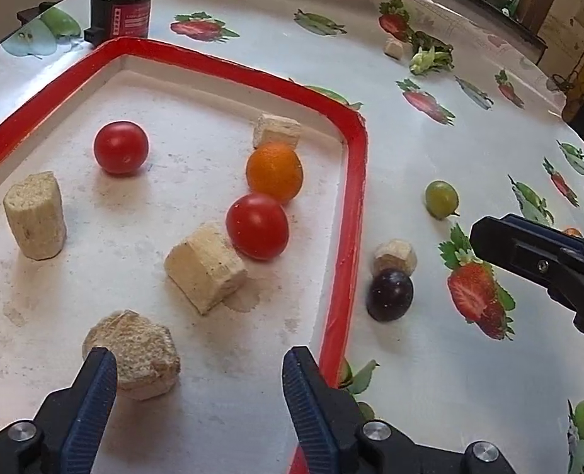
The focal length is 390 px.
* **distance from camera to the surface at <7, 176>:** 18.0cm
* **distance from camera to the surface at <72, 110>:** 22.9cm
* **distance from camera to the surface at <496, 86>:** 63.1cm
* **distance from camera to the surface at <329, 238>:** 23.2cm
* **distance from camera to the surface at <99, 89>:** 25.3cm
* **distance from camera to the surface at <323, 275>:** 21.4cm
